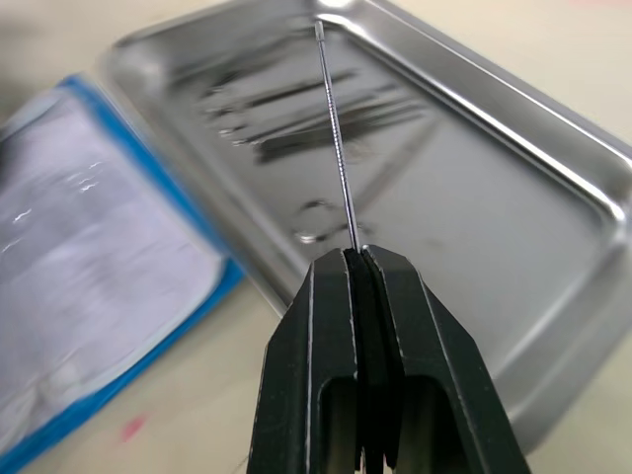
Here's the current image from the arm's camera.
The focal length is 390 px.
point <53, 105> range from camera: 24.5 centimeters
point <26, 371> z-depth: 15.7 centimeters
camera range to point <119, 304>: 17.3 centimeters
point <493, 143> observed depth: 23.4 centimeters
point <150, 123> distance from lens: 24.6 centimeters
